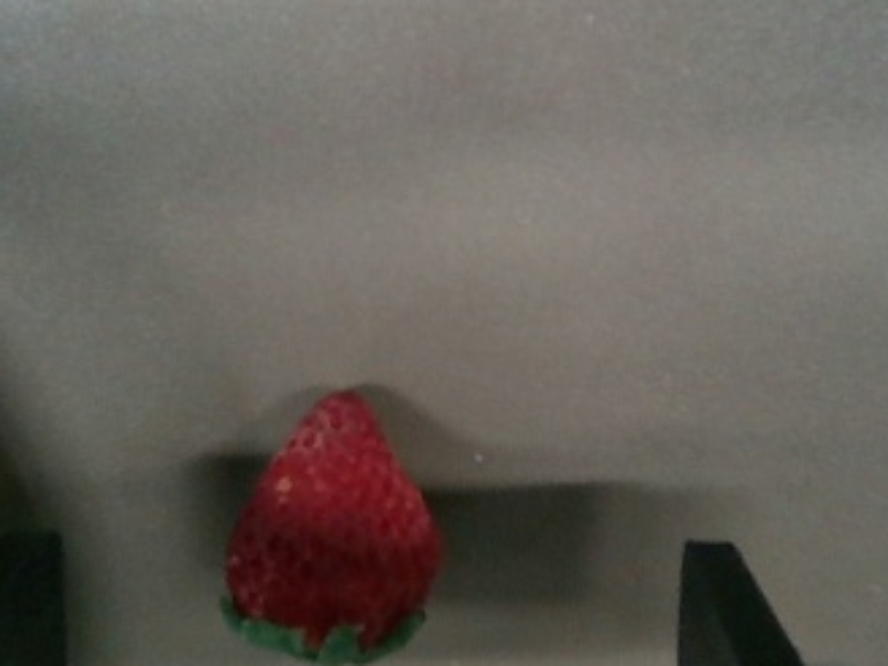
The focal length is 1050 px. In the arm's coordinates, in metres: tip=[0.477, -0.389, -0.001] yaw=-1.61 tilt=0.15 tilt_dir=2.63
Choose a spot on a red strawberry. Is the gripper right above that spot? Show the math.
Red strawberry: pixel (334, 534)
Where the gripper would land: (373, 600)
Error right in the image: about -0.003 m
Error up in the image: about 0.020 m
Image right, in the arm's axes = (cos(yaw), sin(yaw)) = (cos(-1.61), sin(-1.61)) = (-0.039, -0.999)
Image up, in the arm's axes = (-sin(yaw), cos(yaw)) = (0.999, -0.039)
Move = error right * image right + error up * image up = -0.003 * (-0.039, -0.999) + 0.020 * (0.999, -0.039) = (0.020, 0.002) m
Target = tip + move = (0.477, -0.389) + (0.020, 0.002) = (0.497, -0.387) m
Distance to move = sqrt(0.020^2 + 0.002^2) = 0.02010 m
Lined up (within 0.02 m)? 0.02010 >= 0.02, so no
